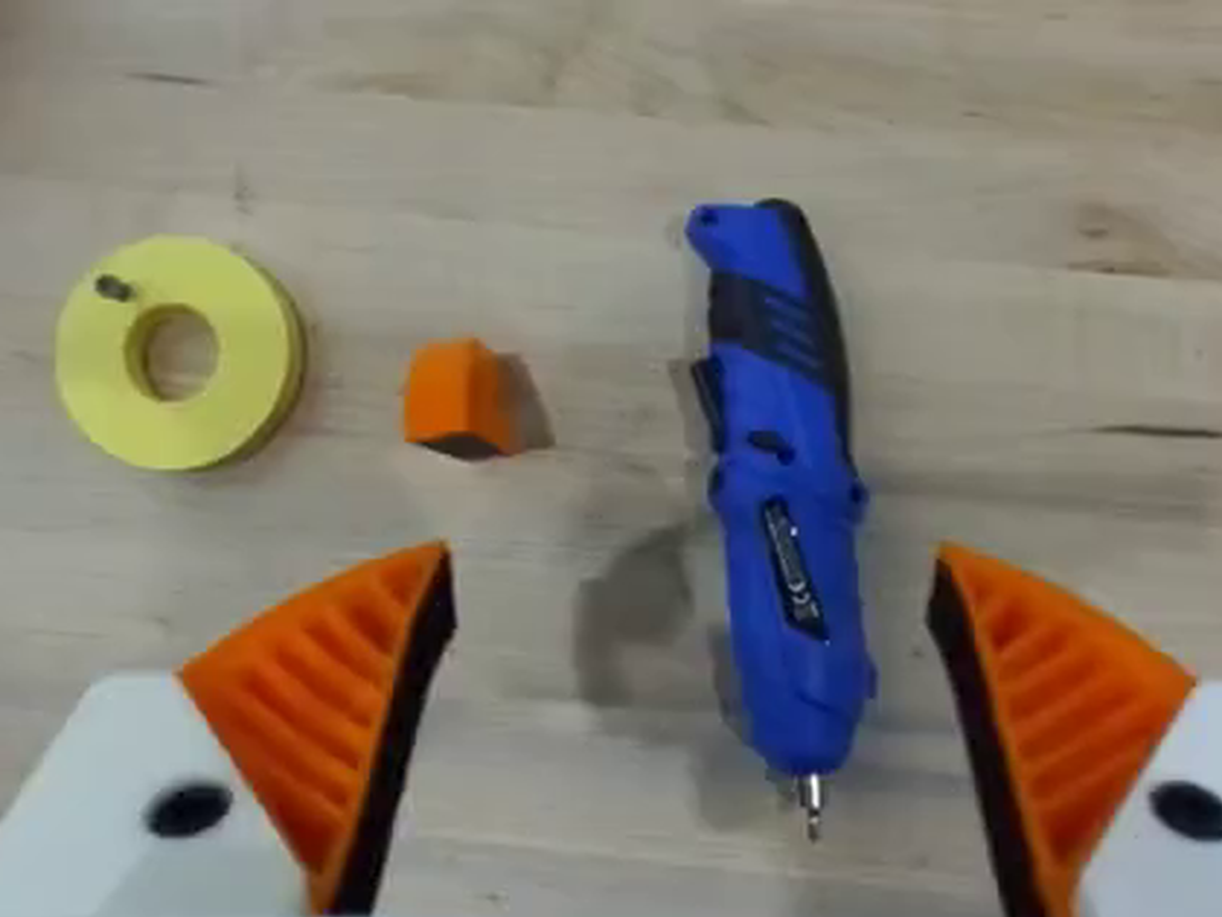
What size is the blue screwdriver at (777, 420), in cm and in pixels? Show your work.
Actual size ≈ 20.5 cm
Opposite edges: (749, 205), (824, 779)
Size in pixels = √((824 − 749)² + (779 − 205)²) = 579 px
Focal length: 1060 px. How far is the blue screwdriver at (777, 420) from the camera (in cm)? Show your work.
Distance = focal length × actual size ÷ size in pixels = 1060 × 20.5 ÷ 579 = 37.5 cm
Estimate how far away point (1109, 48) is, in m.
0.41
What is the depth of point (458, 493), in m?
0.41
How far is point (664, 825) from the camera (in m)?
0.41
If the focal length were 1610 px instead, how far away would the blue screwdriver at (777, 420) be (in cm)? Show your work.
Distance = focal length × actual size ÷ size in pixels = 1610 × 20.5 ÷ 579 = 57.0 cm
